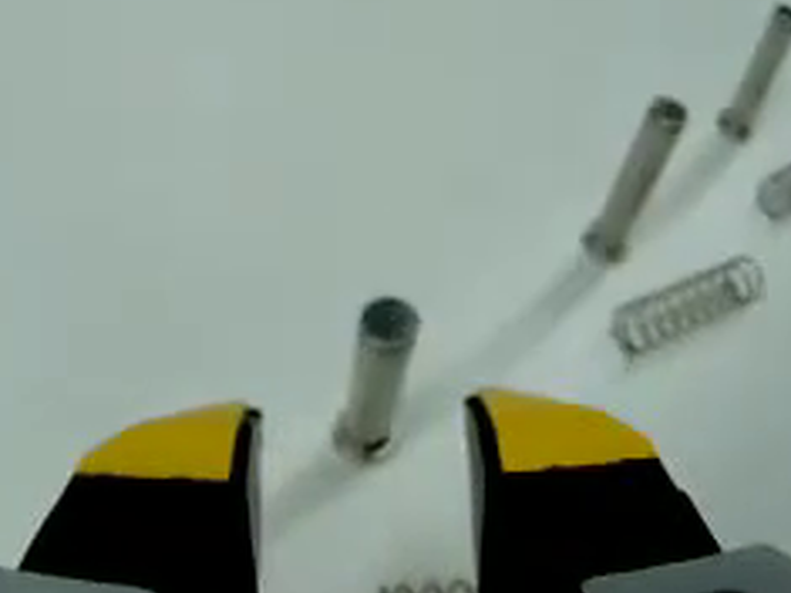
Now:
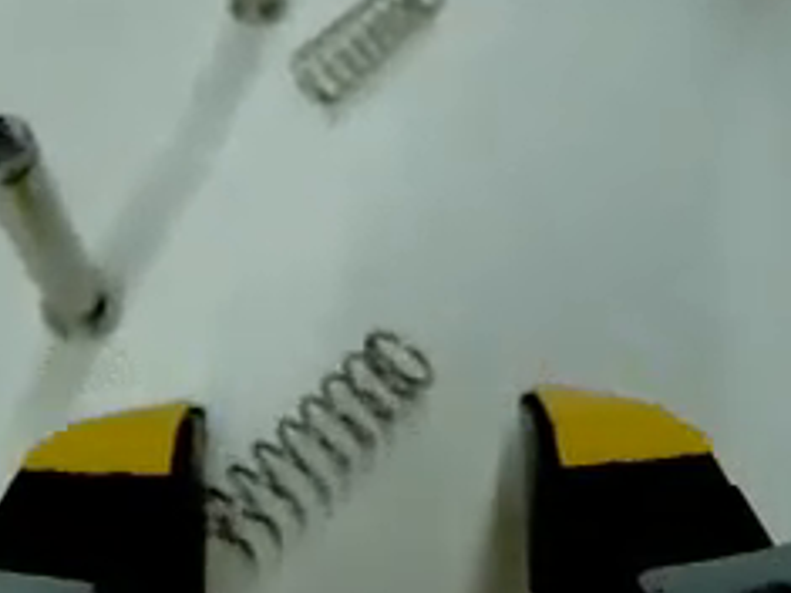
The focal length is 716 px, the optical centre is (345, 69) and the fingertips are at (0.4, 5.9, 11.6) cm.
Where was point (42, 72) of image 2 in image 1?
[403, 228]
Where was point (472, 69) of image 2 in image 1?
[758, 366]
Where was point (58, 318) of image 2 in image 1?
[346, 438]
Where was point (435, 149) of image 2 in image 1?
[695, 424]
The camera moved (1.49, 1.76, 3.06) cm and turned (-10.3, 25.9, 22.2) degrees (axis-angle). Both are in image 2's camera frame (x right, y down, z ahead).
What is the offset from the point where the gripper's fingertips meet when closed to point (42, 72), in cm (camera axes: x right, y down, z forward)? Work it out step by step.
Same point in image 1: (403, 228)
Lens distortion: too large to triangulate
Depth ≈ 18.0 cm
Right of the camera ≈ -8.2 cm
Down from the camera ≈ 0.1 cm
From the fingertips = (right, down, depth) - fingertips = (-8.2, 0.1, 18.0) - (0.4, 5.9, 11.6) = (-8.6, -5.8, 6.4) cm
If I closed now, would that point be between the fingertips? no
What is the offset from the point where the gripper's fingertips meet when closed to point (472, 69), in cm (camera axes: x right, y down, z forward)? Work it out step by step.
Same point in image 1: (758, 366)
Lens distortion: too large to triangulate
Depth ≈ 19.5 cm
Right of the camera = (x - centre x) * depth / focal length = (472 - 345) * 19.5 / 716 = 3.5 cm
Down from the camera = (y - centre y) * depth / focal length = (69 - 69) * 19.5 / 716 = 0.0 cm
From the fingertips = (right, down, depth) - fingertips = (3.5, 0.0, 19.5) - (0.4, 5.9, 11.6) = (3.1, -5.9, 7.9) cm
If I closed now, would that point be between the fingertips? no
